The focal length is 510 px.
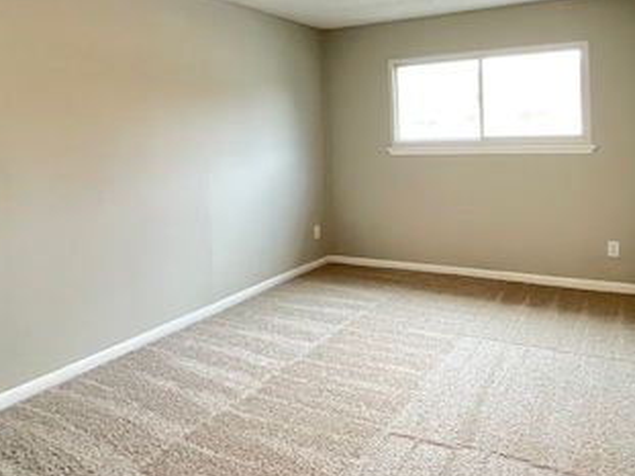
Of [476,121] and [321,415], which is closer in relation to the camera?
[321,415]

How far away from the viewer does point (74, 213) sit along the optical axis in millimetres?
2917

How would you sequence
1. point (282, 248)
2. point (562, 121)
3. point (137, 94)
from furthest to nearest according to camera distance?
1. point (282, 248)
2. point (562, 121)
3. point (137, 94)

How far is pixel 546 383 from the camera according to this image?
260 centimetres

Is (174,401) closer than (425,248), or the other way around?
(174,401)

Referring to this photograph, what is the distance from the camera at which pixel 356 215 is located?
486 centimetres

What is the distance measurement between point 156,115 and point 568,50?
306 centimetres

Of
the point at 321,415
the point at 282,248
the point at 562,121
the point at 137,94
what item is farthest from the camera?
the point at 282,248

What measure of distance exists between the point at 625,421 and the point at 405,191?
103 inches

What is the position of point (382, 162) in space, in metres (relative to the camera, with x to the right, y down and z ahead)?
(0.62, -0.73, 4.60)

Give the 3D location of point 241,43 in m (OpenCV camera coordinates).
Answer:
(-0.57, -1.52, 3.77)

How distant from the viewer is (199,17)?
134 inches

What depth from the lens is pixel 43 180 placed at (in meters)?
2.75

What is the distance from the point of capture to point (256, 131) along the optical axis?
4.03 metres

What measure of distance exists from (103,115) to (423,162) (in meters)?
2.60

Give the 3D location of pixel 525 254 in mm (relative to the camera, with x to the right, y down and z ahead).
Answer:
(1703, 94, 4090)

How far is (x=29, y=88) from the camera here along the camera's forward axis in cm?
261

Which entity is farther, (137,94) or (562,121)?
(562,121)

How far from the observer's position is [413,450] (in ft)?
7.16

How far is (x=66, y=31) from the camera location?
272 cm

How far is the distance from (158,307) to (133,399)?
820mm

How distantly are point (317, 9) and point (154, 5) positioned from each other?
1.32m

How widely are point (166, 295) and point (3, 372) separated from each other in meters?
0.97
